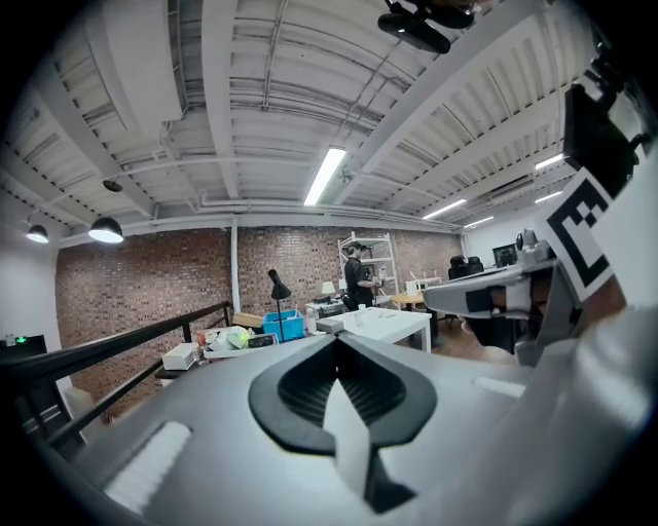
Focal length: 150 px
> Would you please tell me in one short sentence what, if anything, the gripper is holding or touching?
The gripper doesn't appear to be holding any object, though its black fingers are close to the grey surface.
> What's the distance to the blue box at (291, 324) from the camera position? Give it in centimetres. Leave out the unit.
105
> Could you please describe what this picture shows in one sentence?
A wide-angle view from a gripper camera shows a workshop-like room with brick walls, a white beamed ceiling, cluttered tables and a person in dark clothes standing in the background.
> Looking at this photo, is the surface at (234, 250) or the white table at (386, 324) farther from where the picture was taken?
surface at (234, 250)
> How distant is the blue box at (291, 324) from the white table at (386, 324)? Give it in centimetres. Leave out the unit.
69
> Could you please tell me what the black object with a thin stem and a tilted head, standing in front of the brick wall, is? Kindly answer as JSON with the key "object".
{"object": "lamp"}
